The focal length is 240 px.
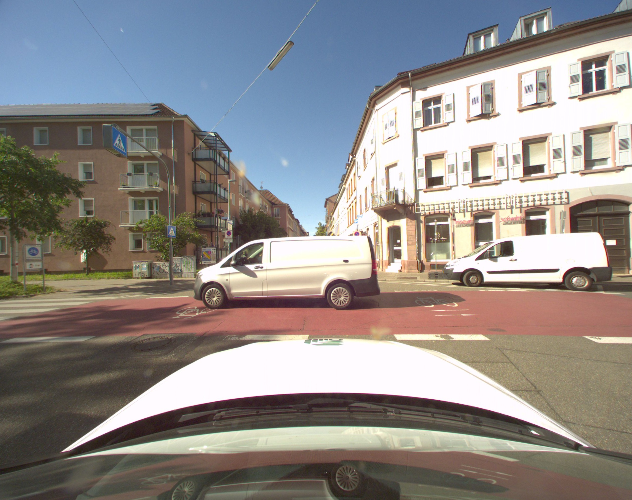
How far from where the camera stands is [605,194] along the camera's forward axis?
1151 cm

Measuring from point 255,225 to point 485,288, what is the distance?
2457 centimetres

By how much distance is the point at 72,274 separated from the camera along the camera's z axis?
1866 cm

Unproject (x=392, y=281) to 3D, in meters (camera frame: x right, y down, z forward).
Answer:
(3.63, 1.61, 11.85)

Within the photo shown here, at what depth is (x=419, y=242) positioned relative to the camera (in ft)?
48.2

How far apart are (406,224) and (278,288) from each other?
11088mm

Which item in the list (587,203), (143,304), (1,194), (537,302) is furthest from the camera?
(587,203)

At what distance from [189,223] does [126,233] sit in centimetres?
747

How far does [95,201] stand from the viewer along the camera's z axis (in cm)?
1860

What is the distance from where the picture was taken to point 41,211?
11973 millimetres

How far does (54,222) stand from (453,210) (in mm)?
21390

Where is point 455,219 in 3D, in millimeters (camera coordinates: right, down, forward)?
(7899, -1654, 13834)

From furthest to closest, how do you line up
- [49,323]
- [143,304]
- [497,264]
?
[497,264], [143,304], [49,323]

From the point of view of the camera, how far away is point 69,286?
1249 centimetres

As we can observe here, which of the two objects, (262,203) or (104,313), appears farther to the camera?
(262,203)

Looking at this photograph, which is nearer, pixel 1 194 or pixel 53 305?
pixel 53 305

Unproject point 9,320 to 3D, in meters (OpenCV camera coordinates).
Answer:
(-7.55, 1.72, 5.75)

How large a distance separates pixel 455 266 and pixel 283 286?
280 inches

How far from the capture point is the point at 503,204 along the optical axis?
511 inches

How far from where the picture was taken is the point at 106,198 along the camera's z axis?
18569 millimetres

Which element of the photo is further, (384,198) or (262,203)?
(262,203)

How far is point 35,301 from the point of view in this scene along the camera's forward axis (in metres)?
8.59

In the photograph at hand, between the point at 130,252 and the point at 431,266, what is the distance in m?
22.1
